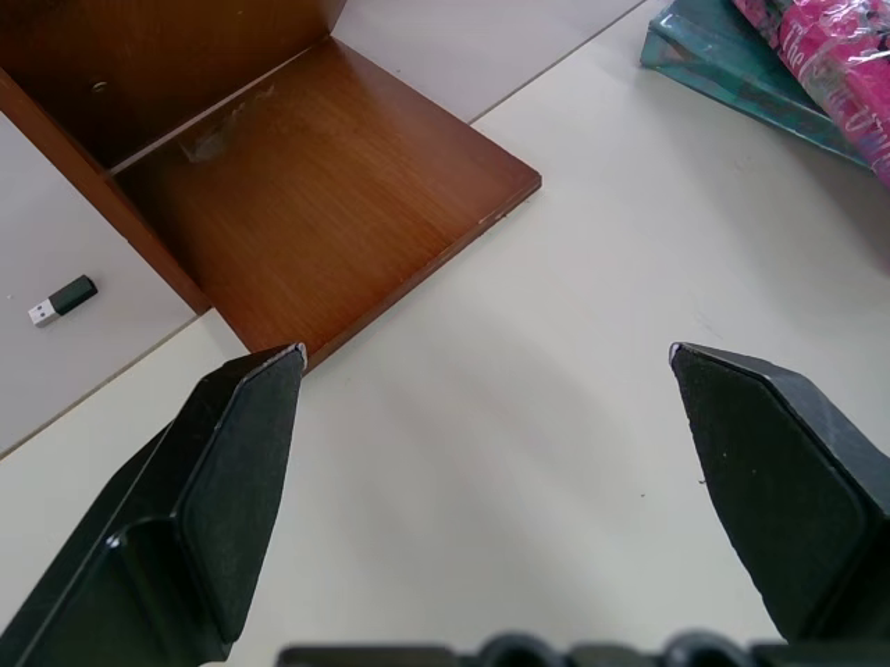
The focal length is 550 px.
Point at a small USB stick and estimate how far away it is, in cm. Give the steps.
Location: (63, 298)
Edge pixels: (32, 322), (92, 282)
Apparent size = √((92 − 32)² + (322 − 282)²) = 72 px
Real size ≈ 3.8 cm
Distance = focal length × real size / apparent size = 550 × 3.8 / 72 = 29.0 cm
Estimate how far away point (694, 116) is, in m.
0.296
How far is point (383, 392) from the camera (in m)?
0.239
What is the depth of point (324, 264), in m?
0.267
